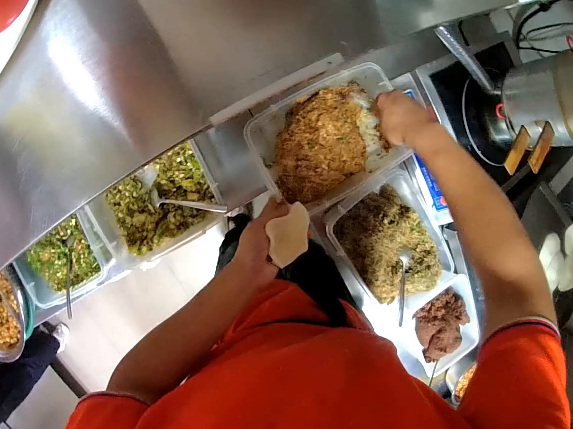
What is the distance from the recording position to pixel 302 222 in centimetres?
49.5

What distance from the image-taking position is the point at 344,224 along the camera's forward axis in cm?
63.6

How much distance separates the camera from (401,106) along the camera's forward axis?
16.12 inches

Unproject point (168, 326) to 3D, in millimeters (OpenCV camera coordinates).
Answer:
(-162, 157, 389)

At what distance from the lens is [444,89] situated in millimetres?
543

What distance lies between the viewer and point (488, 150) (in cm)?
56.7

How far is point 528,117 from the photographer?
0.446 meters

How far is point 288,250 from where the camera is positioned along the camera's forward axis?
506mm

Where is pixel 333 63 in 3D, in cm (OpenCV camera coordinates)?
(2.8, -8.6, 16.1)

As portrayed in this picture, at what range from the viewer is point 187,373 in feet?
1.138

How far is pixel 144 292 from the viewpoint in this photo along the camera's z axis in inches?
54.77
